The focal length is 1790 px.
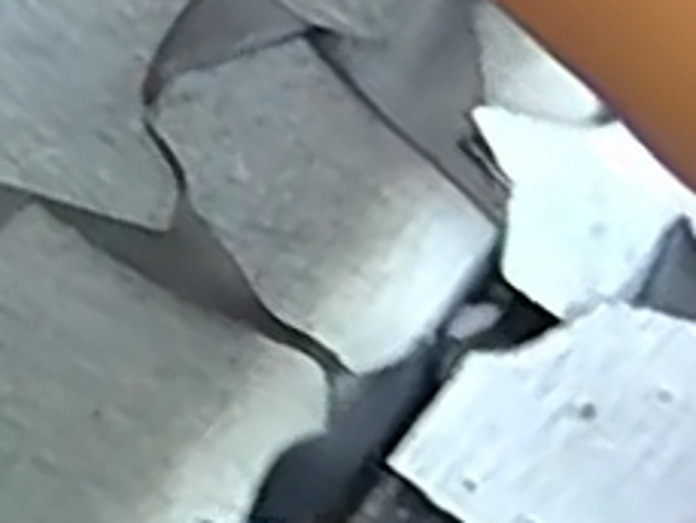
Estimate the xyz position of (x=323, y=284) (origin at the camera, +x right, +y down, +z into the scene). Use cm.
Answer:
(-0.7, 0.6, 49.7)

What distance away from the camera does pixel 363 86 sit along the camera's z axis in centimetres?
52.7

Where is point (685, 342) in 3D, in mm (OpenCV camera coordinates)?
(97, 23, 519)

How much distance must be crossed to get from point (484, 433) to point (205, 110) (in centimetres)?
12.3

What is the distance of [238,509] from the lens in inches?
18.36

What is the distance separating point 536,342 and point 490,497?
0.159 feet

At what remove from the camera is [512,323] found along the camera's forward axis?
0.524 m

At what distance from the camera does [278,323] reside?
1.603 feet

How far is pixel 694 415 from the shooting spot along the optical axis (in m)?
0.508

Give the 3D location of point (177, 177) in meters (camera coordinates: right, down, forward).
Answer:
(-0.049, -0.024, 0.510)

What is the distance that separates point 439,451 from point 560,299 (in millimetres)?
65

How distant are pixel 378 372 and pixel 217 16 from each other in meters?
0.128

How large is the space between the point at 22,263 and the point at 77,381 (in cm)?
3.9

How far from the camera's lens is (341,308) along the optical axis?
0.492 metres

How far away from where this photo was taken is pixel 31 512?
46.5 centimetres

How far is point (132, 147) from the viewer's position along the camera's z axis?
1.687ft

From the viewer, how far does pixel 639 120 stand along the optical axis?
364mm
